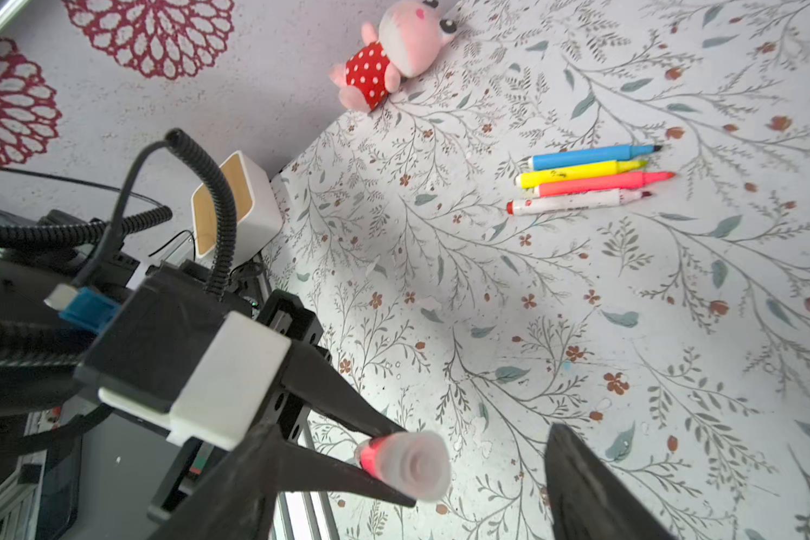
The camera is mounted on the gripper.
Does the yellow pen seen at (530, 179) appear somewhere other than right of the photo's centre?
no
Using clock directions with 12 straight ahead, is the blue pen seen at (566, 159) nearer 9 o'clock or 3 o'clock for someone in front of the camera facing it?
9 o'clock
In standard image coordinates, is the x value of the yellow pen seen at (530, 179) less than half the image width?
no
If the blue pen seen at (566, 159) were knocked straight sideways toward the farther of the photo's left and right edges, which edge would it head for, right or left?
left
